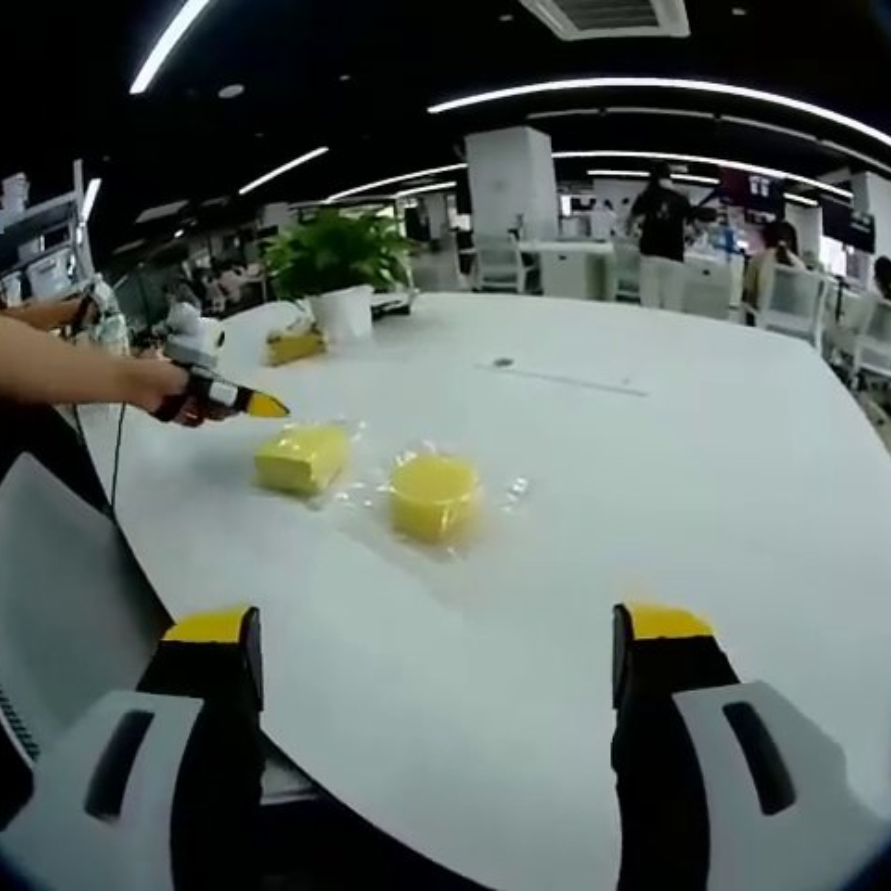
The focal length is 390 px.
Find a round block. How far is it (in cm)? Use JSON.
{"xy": [433, 494], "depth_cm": 32.1}
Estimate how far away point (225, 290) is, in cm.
491.6
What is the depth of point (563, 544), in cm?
30.0
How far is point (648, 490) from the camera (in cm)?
33.6
